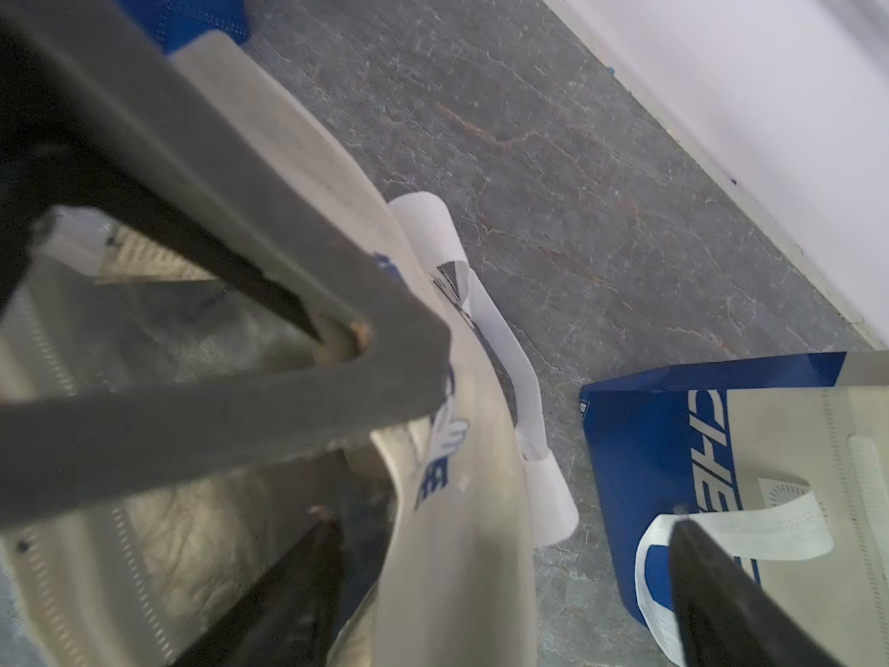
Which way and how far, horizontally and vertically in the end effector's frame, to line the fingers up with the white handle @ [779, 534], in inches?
5.6 inches right, then 4.2 inches down.
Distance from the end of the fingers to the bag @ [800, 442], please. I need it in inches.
~7.5 inches.
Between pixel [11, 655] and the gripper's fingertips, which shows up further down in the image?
Pixel [11, 655].
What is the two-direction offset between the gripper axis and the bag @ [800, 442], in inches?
5.9 inches right, then 2.5 inches down.
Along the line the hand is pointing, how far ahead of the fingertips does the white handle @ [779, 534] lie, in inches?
~3.3 inches.
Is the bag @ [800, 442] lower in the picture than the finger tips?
No.
